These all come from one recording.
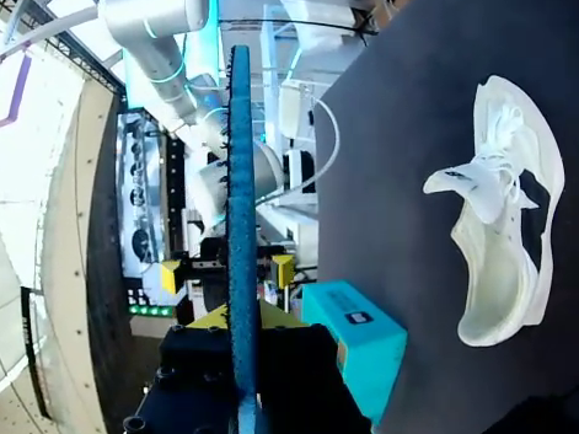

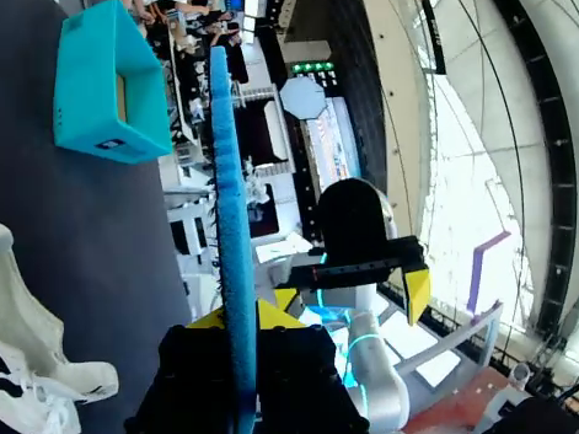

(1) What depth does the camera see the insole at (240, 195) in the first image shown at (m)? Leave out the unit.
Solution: 0.07
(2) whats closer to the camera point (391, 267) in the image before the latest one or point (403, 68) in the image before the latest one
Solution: point (403, 68) in the image before the latest one
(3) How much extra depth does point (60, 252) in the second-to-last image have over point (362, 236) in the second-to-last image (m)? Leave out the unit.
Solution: 3.07
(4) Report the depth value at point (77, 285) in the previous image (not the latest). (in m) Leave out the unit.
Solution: 3.94
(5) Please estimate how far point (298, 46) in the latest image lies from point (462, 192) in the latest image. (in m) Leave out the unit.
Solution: 5.80
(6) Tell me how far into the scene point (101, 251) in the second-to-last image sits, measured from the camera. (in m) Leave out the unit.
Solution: 4.92
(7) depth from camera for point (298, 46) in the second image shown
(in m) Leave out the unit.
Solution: 6.40
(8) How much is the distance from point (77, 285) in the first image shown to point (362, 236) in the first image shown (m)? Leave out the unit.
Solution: 5.73
